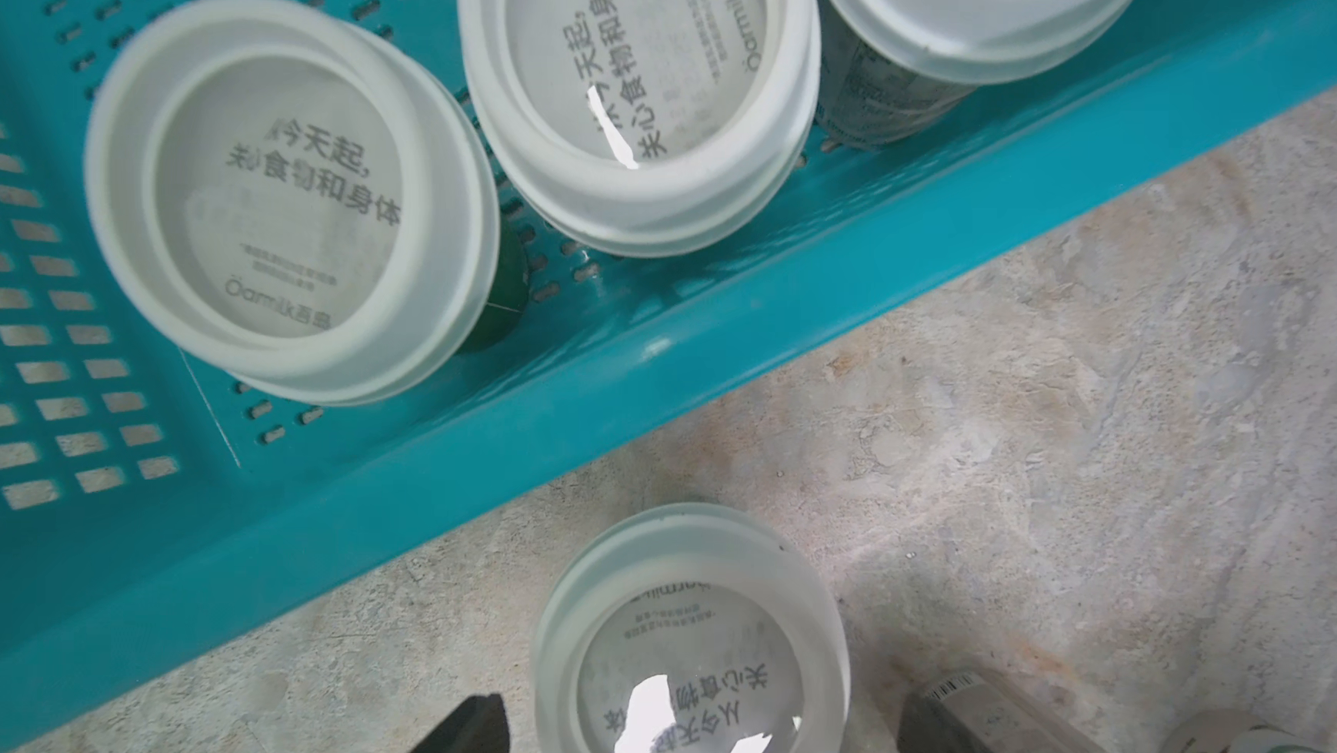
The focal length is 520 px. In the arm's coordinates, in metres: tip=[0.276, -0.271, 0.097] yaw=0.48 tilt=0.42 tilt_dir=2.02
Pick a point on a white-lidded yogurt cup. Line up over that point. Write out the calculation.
White-lidded yogurt cup: pixel (641, 48)
Spot straight below the gripper: (706, 660)
Gap right in the picture ≈ -0.012 m
Gap up in the picture ≈ 0.117 m
Picture right, in the arm's axes = (cos(yaw), sin(yaw)) = (cos(0.48), sin(0.48)) = (0.887, 0.462)
Picture up, in the arm's axes = (-sin(yaw), cos(yaw)) = (-0.462, 0.887)
Move = gap right × picture right + gap up × picture up = -0.012 × (0.887, 0.462) + 0.117 × (-0.462, 0.887) = (-0.065, 0.098) m
Target = tip + move = (0.276, -0.271) + (-0.065, 0.098) = (0.211, -0.173) m
Length of the move = √((-0.065)² + 0.098²) = 0.118 m
Lined up before the move (within 0.02 m)? 0.118 ≥ 0.02, so no
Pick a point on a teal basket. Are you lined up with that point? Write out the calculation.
Teal basket: pixel (190, 500)
Spot straight below the gripper: (706, 660)
Gap right in the picture ≈ -0.162 m
Gap up in the picture ≈ 0.025 m
Picture right, in the arm's axes = (cos(yaw), sin(yaw)) = (cos(0.48), sin(0.48)) = (0.887, 0.462)
Picture up, in the arm's axes = (-sin(yaw), cos(yaw)) = (-0.462, 0.887)
Move = gap right × picture right + gap up × picture up = -0.162 × (0.887, 0.462) + 0.025 × (-0.462, 0.887) = (-0.155, -0.053) m
Target = tip + move = (0.276, -0.271) + (-0.155, -0.053) = (0.121, -0.324) m
Length of the move = √((-0.155)² + (-0.053)²) = 0.164 m
Lined up (within 0.02 m)? 0.164 ≥ 0.02, so no
